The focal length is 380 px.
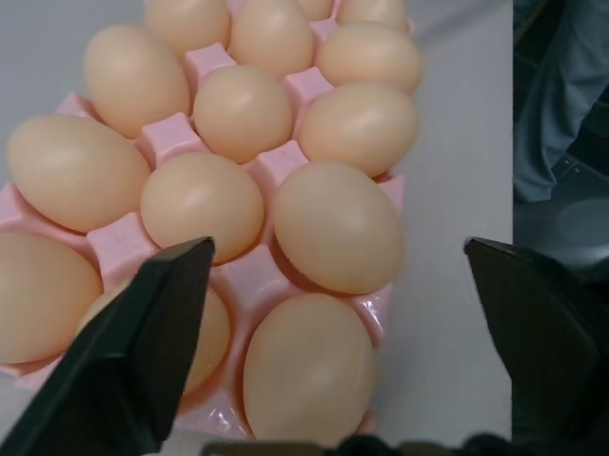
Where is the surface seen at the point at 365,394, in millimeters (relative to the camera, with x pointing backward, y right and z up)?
(-105, 17, -46)

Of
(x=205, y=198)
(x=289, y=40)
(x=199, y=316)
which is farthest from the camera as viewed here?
(x=289, y=40)

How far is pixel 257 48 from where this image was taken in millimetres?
161

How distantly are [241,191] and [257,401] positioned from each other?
65 mm

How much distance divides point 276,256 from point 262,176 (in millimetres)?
32

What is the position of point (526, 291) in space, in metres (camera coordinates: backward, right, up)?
(-0.075, 0.045, -0.012)

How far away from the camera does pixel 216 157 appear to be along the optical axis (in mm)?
128

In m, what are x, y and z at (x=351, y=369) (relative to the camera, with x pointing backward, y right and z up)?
(-0.101, 0.013, -0.037)

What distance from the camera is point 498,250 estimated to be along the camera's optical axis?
0.286 ft

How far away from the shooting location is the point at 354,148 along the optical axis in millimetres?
134

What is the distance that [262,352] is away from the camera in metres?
0.104

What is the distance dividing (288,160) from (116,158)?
6.0 centimetres

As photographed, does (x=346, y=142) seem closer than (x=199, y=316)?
No

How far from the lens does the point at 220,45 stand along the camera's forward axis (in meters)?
0.165

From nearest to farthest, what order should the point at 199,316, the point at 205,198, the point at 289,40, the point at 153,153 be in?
1. the point at 199,316
2. the point at 205,198
3. the point at 153,153
4. the point at 289,40

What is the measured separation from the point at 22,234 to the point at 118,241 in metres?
0.028

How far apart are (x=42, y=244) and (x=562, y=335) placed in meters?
0.136

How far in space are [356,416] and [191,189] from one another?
8.2cm

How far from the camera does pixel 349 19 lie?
190 mm

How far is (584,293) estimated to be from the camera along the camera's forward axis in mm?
67

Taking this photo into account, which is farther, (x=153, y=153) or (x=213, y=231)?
(x=153, y=153)

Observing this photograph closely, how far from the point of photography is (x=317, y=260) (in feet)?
0.368

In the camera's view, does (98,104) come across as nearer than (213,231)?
No
